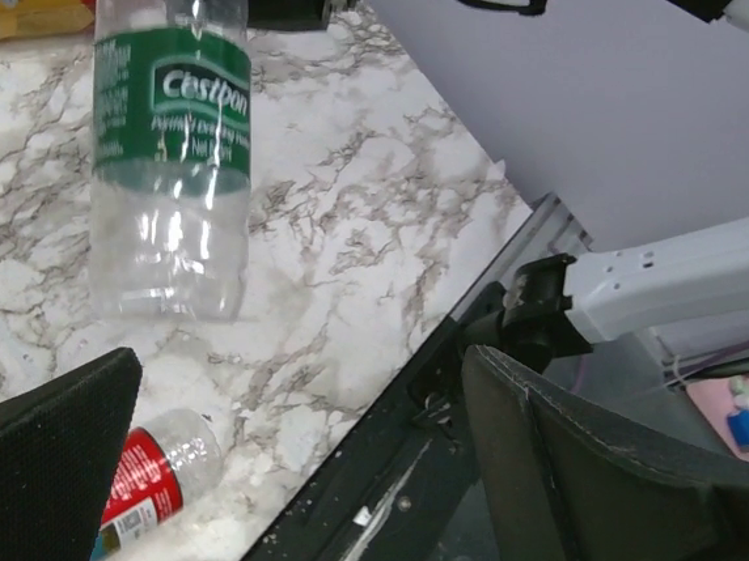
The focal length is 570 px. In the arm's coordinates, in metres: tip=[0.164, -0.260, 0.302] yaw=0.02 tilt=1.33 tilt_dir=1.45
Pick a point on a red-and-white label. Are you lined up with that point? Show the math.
Red-and-white label: at (147, 498)
Going straight down, the gripper lands at: (101, 469)
Offset right in the image ~ 0.019 m
Offset up in the image ~ -0.022 m
Image right, in the arm's axes = (cos(yaw), sin(yaw)) = (cos(0.02), sin(0.02)) = (1.000, 0.020)
Image up, in the arm's axes = (-sin(yaw), cos(yaw)) = (-0.020, 1.000)
Move = offset right * image right + offset up * image up = 0.019 * (1.000, 0.020) + (-0.022) * (-0.020, 1.000) = (0.019, -0.022) m
New position = tip + move = (0.164, -0.260) + (0.019, -0.022) = (0.183, -0.282) m
Distance to move = sqrt(0.019**2 + (-0.022)**2) = 0.029 m
Lined up (within 0.02 m)? 0.029 >= 0.02, so no
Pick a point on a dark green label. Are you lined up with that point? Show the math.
Dark green label: at (169, 71)
Going straight down, the gripper lands at: (101, 469)
Offset right in the image ~ -0.037 m, ignoring height (the point only appears right of the landing spot because of the viewpoint)
Offset up in the image ~ 0.117 m
Image right, in the arm's axes = (cos(yaw), sin(yaw)) = (cos(0.02), sin(0.02)) = (1.000, 0.020)
Image up, in the arm's axes = (-sin(yaw), cos(yaw)) = (-0.020, 1.000)
Move = offset right * image right + offset up * image up = -0.037 * (1.000, 0.020) + 0.117 * (-0.020, 1.000) = (-0.039, 0.116) m
New position = tip + move = (0.164, -0.260) + (-0.039, 0.116) = (0.125, -0.144) m
Distance to move = sqrt((-0.039)**2 + 0.116**2) = 0.122 m
Lined up (within 0.02 m)? 0.122 >= 0.02, so no
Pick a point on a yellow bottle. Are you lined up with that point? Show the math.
Yellow bottle: at (18, 1)
Going straight down, the gripper lands at: (101, 469)
Offset right in the image ~ -0.117 m
Offset up in the image ~ 0.326 m
Image right, in the arm's axes = (cos(yaw), sin(yaw)) = (cos(0.02), sin(0.02)) = (1.000, 0.020)
Image up, in the arm's axes = (-sin(yaw), cos(yaw)) = (-0.020, 1.000)
Move = offset right * image right + offset up * image up = -0.117 * (1.000, 0.020) + 0.326 * (-0.020, 1.000) = (-0.124, 0.324) m
New position = tip + move = (0.164, -0.260) + (-0.124, 0.324) = (0.040, 0.064) m
Distance to move = sqrt((-0.124)**2 + 0.324**2) = 0.347 m
Lined up (within 0.02 m)? 0.347 >= 0.02, so no
